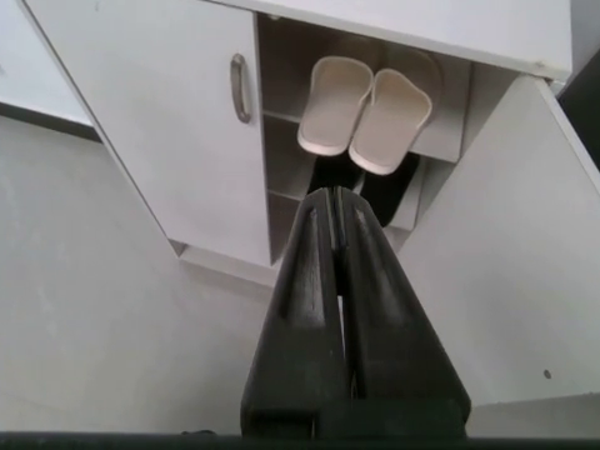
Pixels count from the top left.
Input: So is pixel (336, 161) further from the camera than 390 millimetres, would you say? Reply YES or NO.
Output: YES
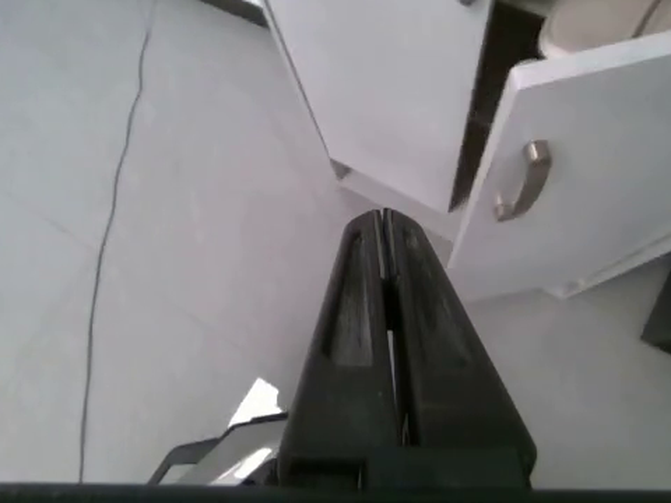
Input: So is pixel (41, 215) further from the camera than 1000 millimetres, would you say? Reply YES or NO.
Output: YES
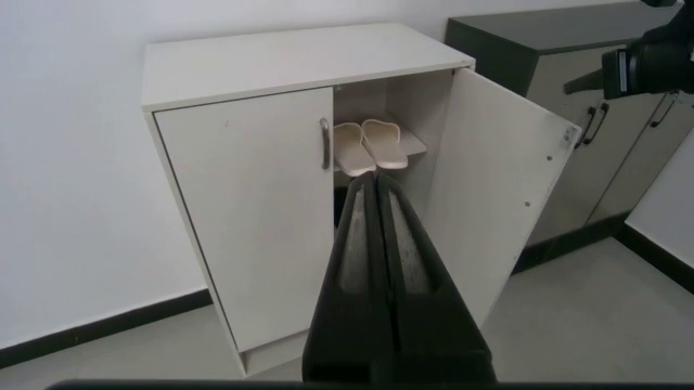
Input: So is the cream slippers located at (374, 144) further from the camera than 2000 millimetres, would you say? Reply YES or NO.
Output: NO
